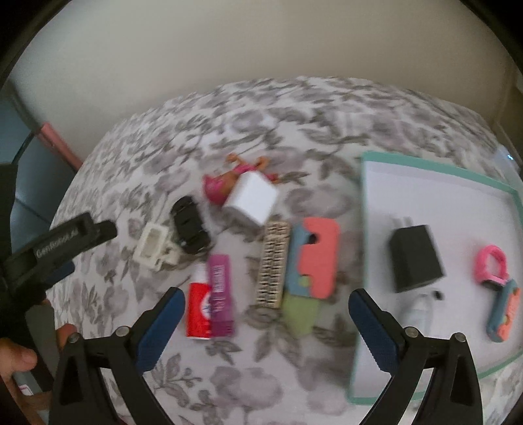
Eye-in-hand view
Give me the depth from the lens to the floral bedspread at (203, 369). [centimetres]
15.1 cm
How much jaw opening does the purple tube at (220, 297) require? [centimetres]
2.0 cm
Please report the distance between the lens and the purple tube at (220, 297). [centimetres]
16.9 cm
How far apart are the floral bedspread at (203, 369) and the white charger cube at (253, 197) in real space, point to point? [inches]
6.7 in
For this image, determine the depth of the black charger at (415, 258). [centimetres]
12.4 cm
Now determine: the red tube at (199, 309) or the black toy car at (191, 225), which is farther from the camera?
the black toy car
